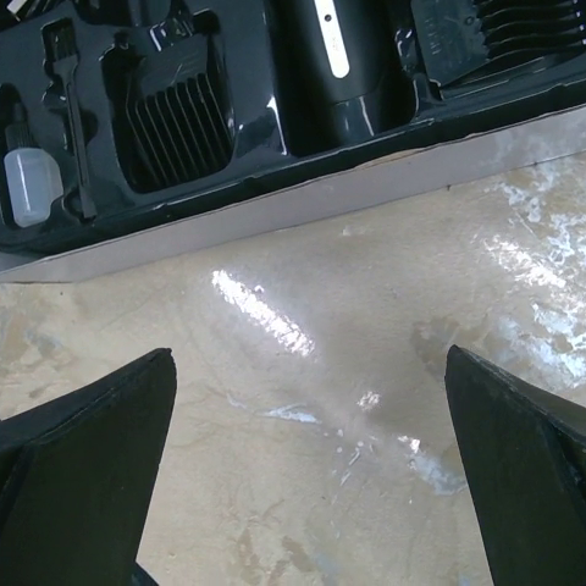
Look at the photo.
**Would the gripper's fingertips be past the black hair clipper after a 19 cm push forward? Return a boolean.**
true

**Is the claw hovering to the left of the black hair clipper? Return a boolean.**
true

